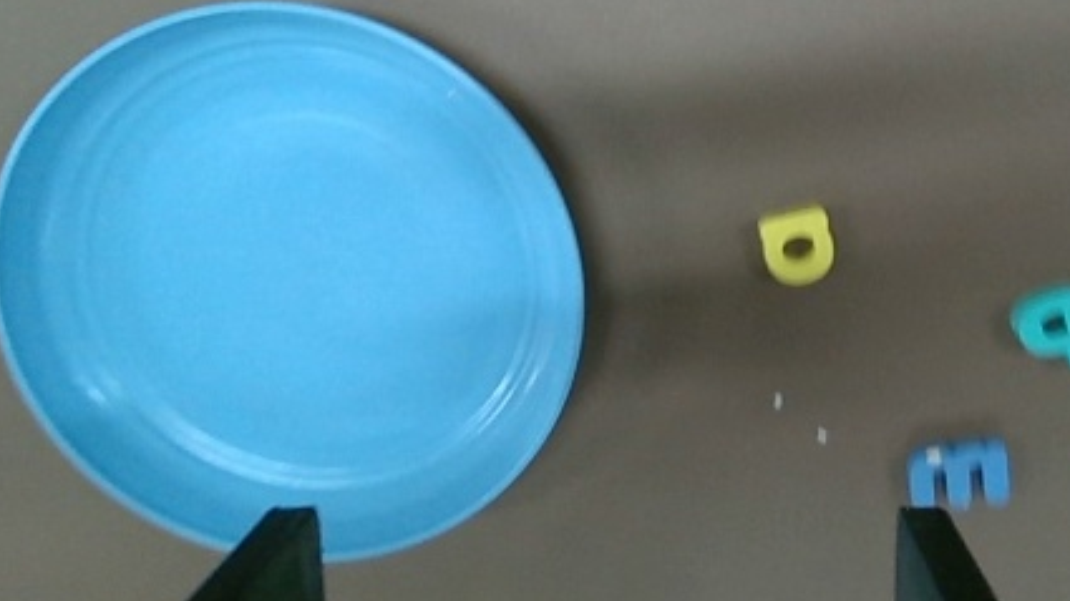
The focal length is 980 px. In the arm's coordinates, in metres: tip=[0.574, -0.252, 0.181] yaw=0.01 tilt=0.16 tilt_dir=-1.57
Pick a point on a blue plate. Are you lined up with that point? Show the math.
Blue plate: at (283, 277)
Going straight down, the gripper lands at: (643, 208)
Offset right in the image ≈ -0.127 m
Offset up in the image ≈ -0.022 m
Image right, in the arm's axes = (cos(yaw), sin(yaw)) = (cos(0.01), sin(0.01)) = (1.000, 0.010)
Image up, in the arm's axes = (-sin(yaw), cos(yaw)) = (-0.010, 1.000)
Move = offset right × image right + offset up × image up = -0.127 × (1.000, 0.010) + (-0.022) × (-0.010, 1.000) = (-0.127, -0.023) m
Target = tip + move = (0.574, -0.252) + (-0.127, -0.023) = (0.447, -0.275) m
Distance to move = √((-0.127)² + (-0.023)²) = 0.129 m
Lined up (within 0.02 m)? 0.129 ≥ 0.02, so no
